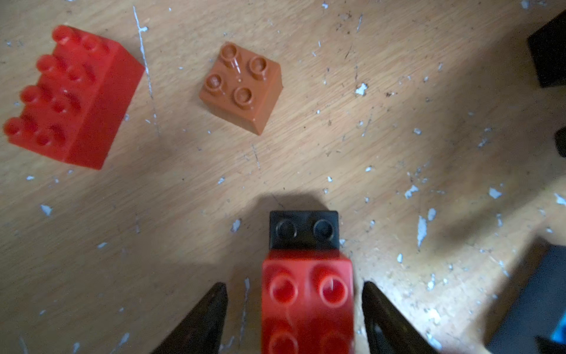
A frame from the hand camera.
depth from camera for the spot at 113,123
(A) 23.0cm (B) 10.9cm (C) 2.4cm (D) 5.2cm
(B) 10.9cm
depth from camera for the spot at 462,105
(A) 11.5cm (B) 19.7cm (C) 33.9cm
(A) 11.5cm
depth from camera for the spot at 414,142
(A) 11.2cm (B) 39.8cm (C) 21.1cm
(A) 11.2cm
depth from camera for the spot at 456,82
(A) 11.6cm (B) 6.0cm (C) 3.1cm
(A) 11.6cm
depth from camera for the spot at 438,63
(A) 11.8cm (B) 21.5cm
(A) 11.8cm
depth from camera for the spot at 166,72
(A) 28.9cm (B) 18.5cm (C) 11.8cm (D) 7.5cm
(C) 11.8cm
